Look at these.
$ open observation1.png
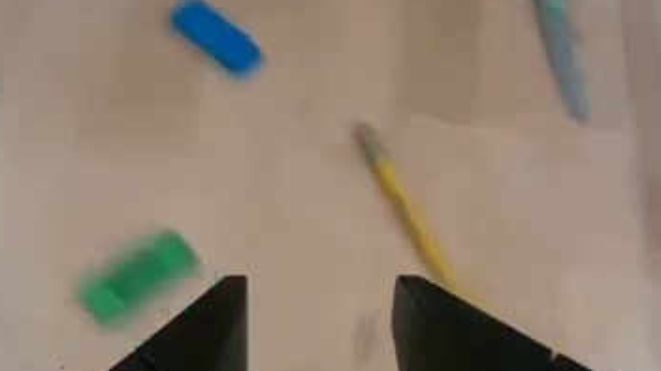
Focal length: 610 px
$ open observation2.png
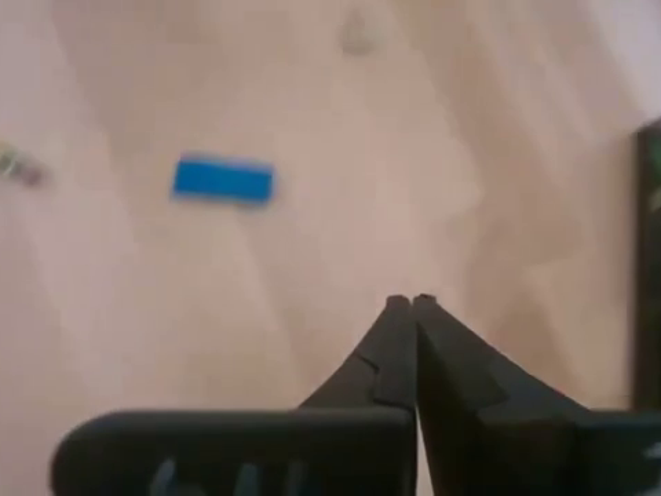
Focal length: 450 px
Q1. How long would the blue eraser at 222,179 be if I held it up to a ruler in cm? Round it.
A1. My estimate is 5 cm.

